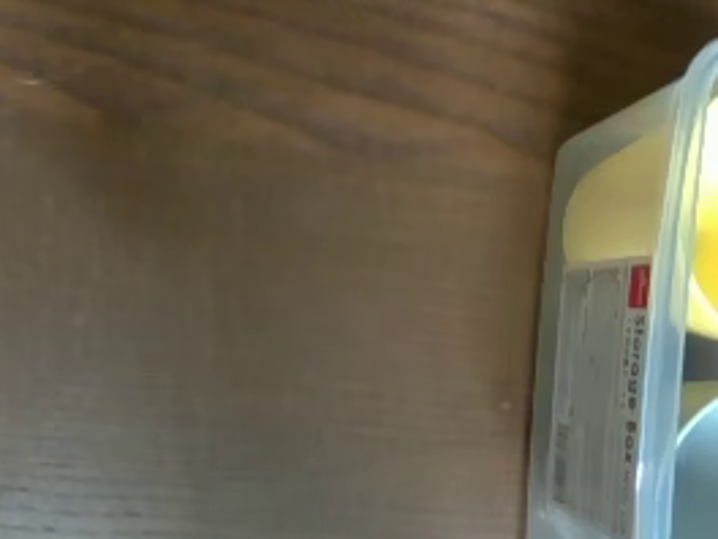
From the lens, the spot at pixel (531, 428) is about three hundred seventeen millimetres away.
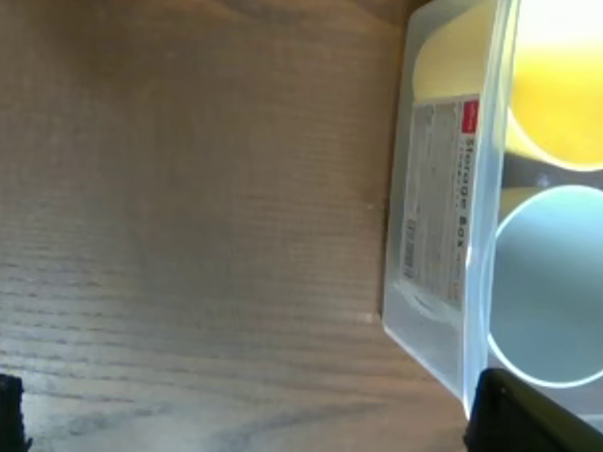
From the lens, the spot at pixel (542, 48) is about two hundred seventy-four millimetres away.
